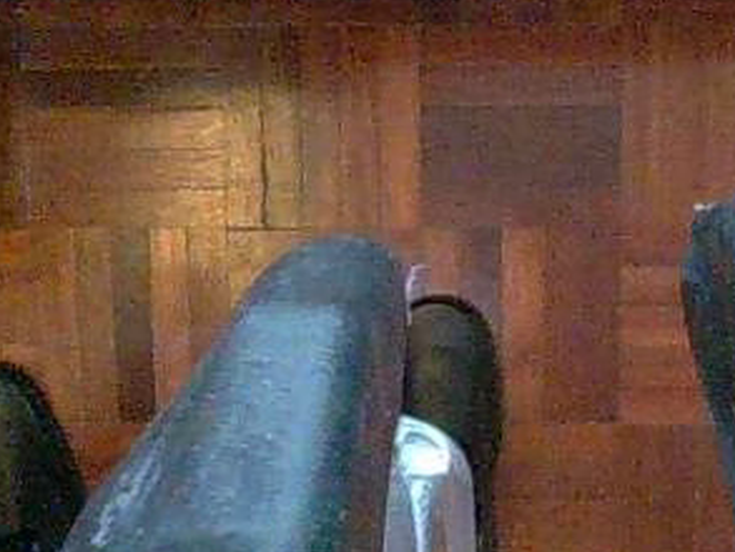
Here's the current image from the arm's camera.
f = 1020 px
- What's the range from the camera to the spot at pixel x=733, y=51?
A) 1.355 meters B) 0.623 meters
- B
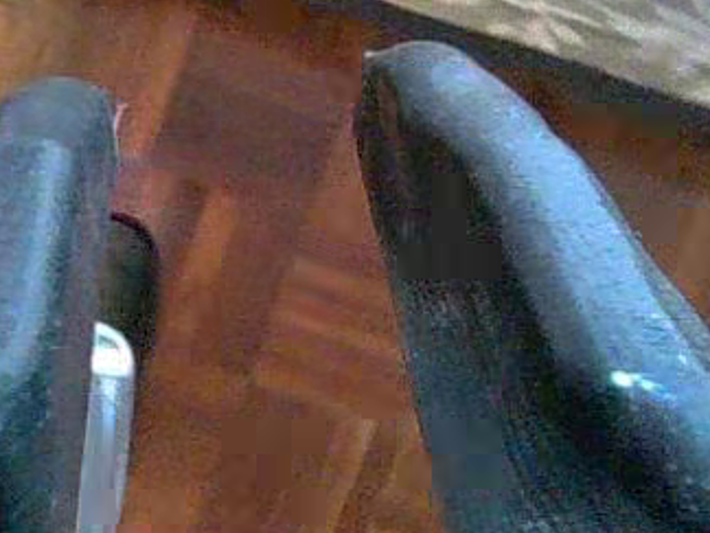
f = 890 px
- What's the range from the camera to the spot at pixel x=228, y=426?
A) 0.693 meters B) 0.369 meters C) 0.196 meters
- A
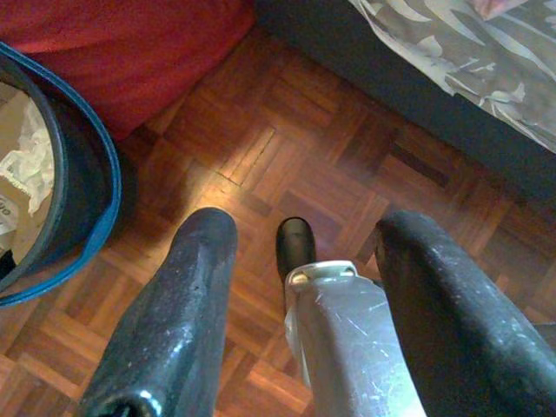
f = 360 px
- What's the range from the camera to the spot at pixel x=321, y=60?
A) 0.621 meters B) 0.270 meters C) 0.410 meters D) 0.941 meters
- A
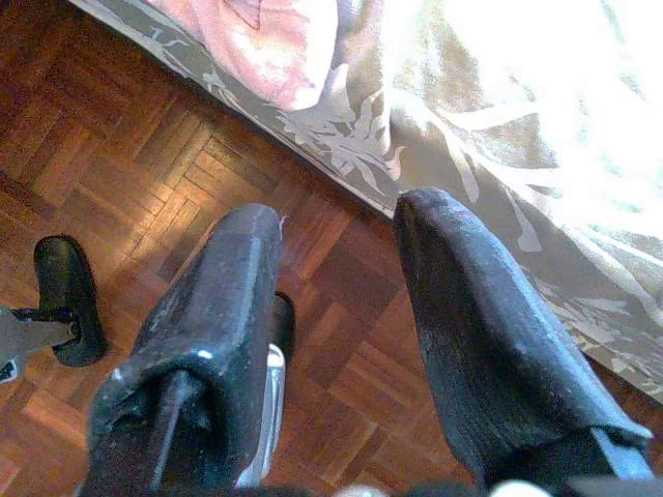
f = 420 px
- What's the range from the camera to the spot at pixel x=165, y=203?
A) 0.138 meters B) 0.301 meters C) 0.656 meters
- C
